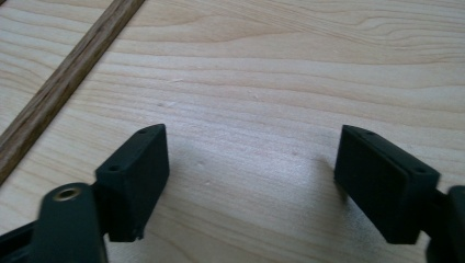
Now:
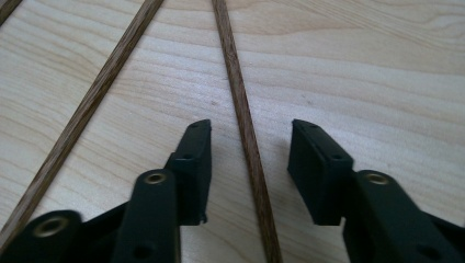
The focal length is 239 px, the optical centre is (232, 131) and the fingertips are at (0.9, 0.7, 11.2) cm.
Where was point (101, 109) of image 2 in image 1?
[55, 121]
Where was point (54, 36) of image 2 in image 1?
[3, 55]
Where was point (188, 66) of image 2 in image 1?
[136, 73]
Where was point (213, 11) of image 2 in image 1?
[162, 26]
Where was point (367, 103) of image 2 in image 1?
[312, 94]
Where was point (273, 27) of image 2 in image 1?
[219, 36]
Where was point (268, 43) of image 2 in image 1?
[214, 48]
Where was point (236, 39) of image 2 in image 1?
[184, 48]
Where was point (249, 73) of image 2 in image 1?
[196, 76]
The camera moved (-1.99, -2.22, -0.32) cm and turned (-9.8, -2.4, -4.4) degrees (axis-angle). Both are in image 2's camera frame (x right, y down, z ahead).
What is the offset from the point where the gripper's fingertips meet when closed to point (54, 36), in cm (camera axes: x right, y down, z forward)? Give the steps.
Match in image 1: (3, 55)
Lens distortion: small
Corrected for the turn = (3, 55) rotated by (9.8, 2.4, 4.4) degrees = (13, -7)
Parallax in y = -7 - 36 = -43 px
Pixels from centre = -7 - 131 = -138 px
Depth = (focal length × move down - pixels from centre × move ahead) / parallax = (239 × (-2.22) - (-138) × (-0.32)) / (-43) = (-530.58 - 44.16) / (-43) = -574.74 / (-43) = 13.4 cm
Right of the camera = (x - centre x) × depth / focal length = (54 - 232) × 13.4 / 239 = -10.0 cm
Down from the camera = (y - centre y) × depth / focal length = (36 - 131) × 13.4 / 239 = -5.3 cm
From the fingertips = (right, down, depth) - fingertips = (-10.0, -5.3, 13.4) - (0.9, 0.7, 11.2) = (-10.9, -6.0, 2.2) cm
If I closed now, would that point be between the fingertips? no
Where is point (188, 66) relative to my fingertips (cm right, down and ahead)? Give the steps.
Match in image 1: (136, 73)
Lens distortion: small
Corrected for the turn = (136, 73) rotated by (9.8, 2.4, 4.4) degrees = (149, 21)
Parallax in y = 21 - 66 = -45 px
Pixels from centre = 21 - 131 = -110 px
Depth = (focal length × move down - pixels from centre × move ahead) / parallax = (239 × (-2.22) - (-110) × (-0.32)) / (-45) = (-530.58 - 35.2) / (-45) = -565.78 / (-45) = 12.6 cm
Right of the camera = (x - centre x) × depth / focal length = (188 - 232) × 12.6 / 239 = -2.3 cm
Down from the camera = (y - centre y) × depth / focal length = (66 - 131) × 12.6 / 239 = -3.4 cm
From the fingertips = (right, down, depth) - fingertips = (-2.3, -3.4, 12.6) - (0.9, 0.7, 11.2) = (-3.2, -4.1, 1.4) cm
If I closed now, would that point be between the fingertips? no
